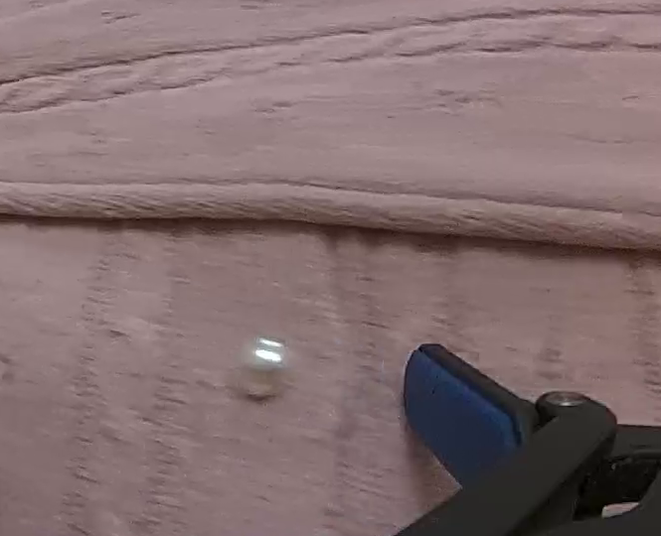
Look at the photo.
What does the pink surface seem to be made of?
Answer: It seems to be made of soft fabric.
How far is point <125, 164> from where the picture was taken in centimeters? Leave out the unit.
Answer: 20.7
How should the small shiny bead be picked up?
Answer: Gently, with a precise pinch
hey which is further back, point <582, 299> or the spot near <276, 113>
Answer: spot near <276, 113>
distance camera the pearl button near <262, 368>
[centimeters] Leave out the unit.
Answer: 17.0
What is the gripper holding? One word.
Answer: Nothing
